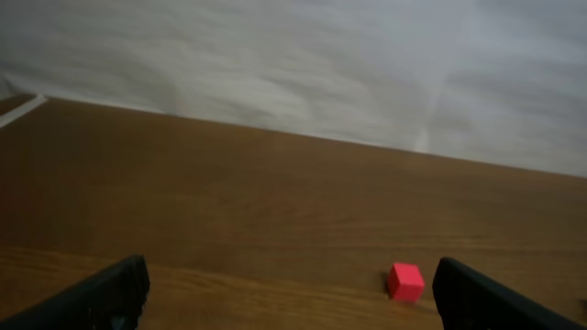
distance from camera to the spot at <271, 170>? about 50.7 centimeters
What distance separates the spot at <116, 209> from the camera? about 37.1 centimeters
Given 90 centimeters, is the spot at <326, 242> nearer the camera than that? yes
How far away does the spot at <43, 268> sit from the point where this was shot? about 28.7 centimeters
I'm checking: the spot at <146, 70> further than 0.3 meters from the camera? yes
